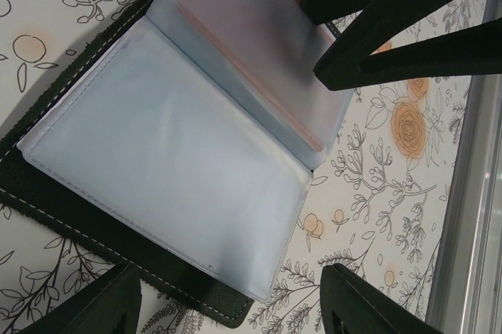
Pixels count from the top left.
**Question:** Would you say the metal rail located at 486,213 is less than 55 cm from the gripper's fingertips? (Y/N)
**Answer:** Y

**Question:** How much approach distance remains between the fingertips and the black stitched cover located at 30,192? (Unit: centimetres)
**Answer:** 0.7 cm

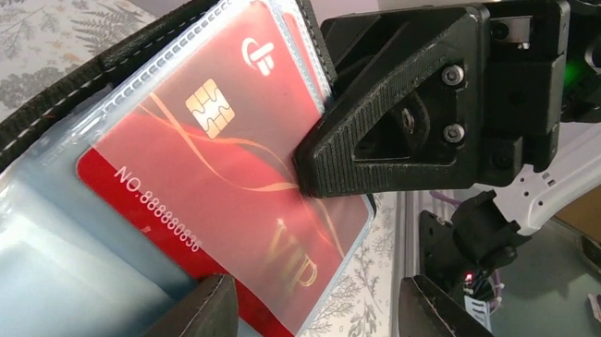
**Question:** Would you say the card holder located at 57,163 is less than 10 cm from the gripper's fingertips? (Y/N)
**Answer:** Y

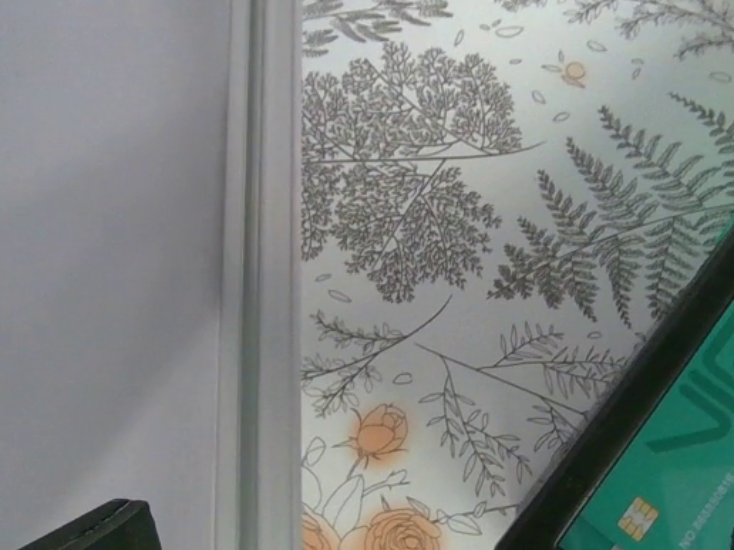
**Question:** Would you say the teal card marked vip located at 711,471 is less than 30 cm from the gripper's fingertips? (Y/N)
**Answer:** Y

